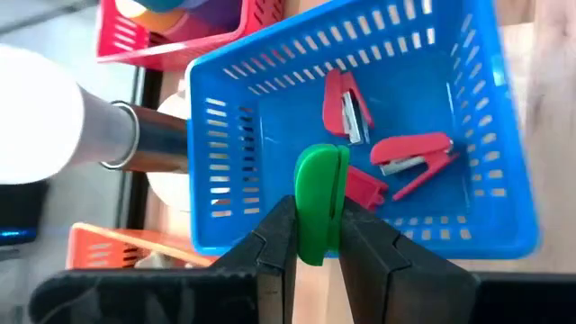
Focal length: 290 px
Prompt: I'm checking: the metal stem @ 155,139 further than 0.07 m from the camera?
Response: yep

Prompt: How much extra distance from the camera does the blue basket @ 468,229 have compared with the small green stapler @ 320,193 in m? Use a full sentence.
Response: From the camera, the blue basket @ 468,229 is more distant than the small green stapler @ 320,193 by 0.028 m.

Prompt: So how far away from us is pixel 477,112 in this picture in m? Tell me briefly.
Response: The depth of pixel 477,112 is 0.122 m.

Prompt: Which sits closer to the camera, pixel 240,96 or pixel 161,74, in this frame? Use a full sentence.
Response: Between pixel 161,74 and pixel 240,96, the nearer to the camera turns out to be pixel 240,96.

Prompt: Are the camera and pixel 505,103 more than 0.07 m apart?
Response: yep

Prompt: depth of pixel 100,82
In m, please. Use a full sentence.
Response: The estimated depth of pixel 100,82 from the camera is 0.289 m.

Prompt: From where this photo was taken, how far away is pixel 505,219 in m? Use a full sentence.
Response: The estimated depth of pixel 505,219 from the camera is 0.101 m.

